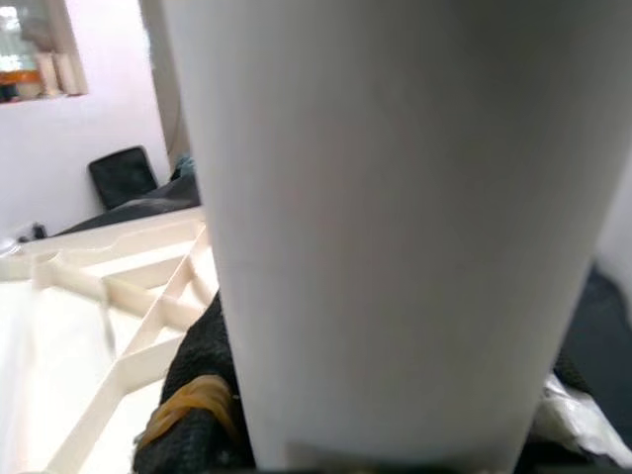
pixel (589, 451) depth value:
2.5 inches.
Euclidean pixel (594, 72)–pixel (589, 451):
2.3 inches.
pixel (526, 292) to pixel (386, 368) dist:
0.8 inches.
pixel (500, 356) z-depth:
2.2 inches.
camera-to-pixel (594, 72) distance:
1.6 inches.
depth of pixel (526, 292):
2.0 inches.
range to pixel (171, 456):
2.5 inches.
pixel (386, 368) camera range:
2.2 inches.
